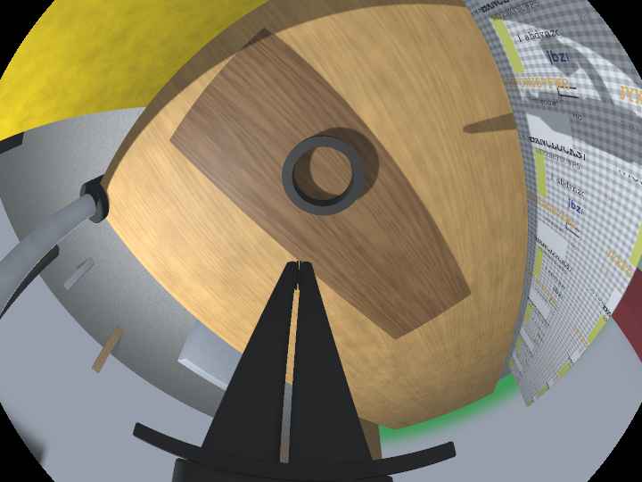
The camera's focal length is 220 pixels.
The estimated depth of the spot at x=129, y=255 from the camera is 45.2 inches.
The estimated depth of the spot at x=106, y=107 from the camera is 13.4 inches.
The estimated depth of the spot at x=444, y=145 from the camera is 10.2 inches.
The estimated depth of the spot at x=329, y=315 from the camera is 16.8 inches.
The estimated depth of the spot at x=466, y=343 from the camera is 20.3 inches.
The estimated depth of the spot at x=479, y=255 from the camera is 13.9 inches.
